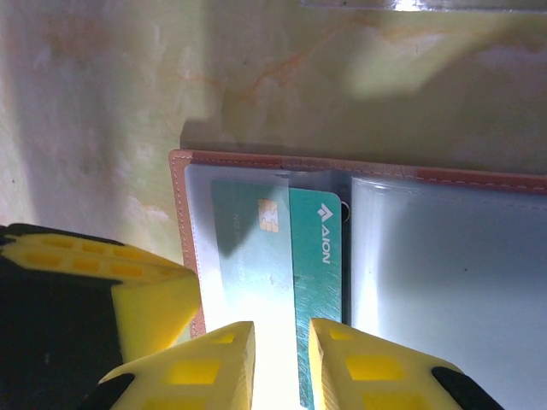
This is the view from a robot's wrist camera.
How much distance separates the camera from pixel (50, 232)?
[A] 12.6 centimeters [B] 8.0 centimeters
[A] 12.6 centimeters
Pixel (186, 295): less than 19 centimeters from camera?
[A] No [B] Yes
[B] Yes
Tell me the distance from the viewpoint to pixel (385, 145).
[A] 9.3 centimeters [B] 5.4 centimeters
[A] 9.3 centimeters
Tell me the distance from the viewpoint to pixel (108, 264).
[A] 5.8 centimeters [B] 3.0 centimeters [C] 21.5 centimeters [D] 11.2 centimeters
[D] 11.2 centimeters
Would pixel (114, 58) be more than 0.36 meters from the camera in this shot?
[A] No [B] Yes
[A] No
